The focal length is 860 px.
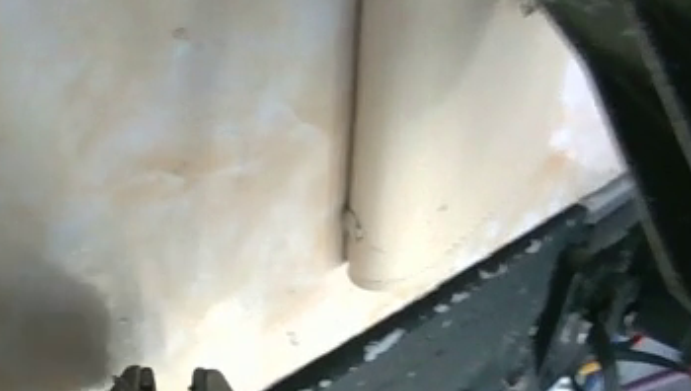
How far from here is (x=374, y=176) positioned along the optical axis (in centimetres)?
18.5

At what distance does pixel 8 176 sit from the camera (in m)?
0.11

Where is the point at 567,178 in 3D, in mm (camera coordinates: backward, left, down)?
(-306, -72, -5)

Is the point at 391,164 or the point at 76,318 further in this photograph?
the point at 391,164

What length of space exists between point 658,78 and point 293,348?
0.313 feet

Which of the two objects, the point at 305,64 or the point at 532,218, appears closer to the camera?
the point at 305,64

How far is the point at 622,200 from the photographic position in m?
0.37

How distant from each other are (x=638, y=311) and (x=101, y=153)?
0.33 m

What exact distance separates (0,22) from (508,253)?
0.720 ft

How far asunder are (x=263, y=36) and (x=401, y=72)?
37 mm

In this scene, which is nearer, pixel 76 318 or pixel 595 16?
pixel 76 318

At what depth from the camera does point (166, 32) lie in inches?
4.89

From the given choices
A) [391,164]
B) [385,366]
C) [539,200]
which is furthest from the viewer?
[539,200]

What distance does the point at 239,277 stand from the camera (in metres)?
0.17

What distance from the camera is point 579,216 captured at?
0.33 m

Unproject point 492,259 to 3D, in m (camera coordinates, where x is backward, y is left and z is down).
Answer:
(-0.287, -0.045, 0.021)

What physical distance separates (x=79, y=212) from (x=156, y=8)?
31 mm

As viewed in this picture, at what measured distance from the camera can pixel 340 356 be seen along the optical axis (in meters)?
0.22

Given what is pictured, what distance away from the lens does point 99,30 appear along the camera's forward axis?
113 millimetres

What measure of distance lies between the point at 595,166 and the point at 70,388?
236 mm

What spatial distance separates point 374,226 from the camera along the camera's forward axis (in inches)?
7.58

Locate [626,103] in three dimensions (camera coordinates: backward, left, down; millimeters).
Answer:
(-166, -48, -16)

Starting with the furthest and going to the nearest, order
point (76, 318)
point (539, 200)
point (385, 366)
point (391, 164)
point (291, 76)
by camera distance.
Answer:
point (539, 200) → point (385, 366) → point (391, 164) → point (291, 76) → point (76, 318)
